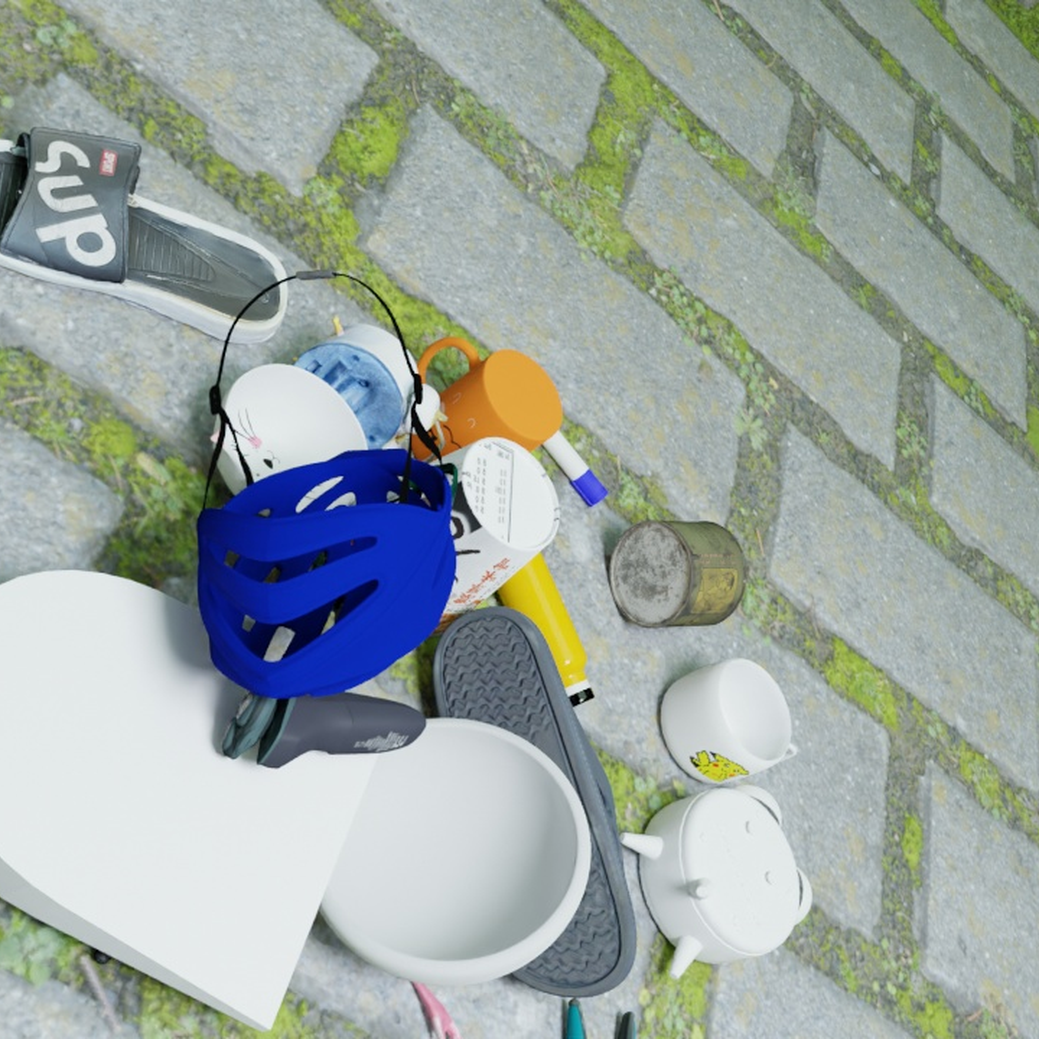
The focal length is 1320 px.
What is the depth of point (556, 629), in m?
0.997
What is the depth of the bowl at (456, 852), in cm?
83.5
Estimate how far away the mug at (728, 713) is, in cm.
108.9
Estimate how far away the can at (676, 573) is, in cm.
110.9
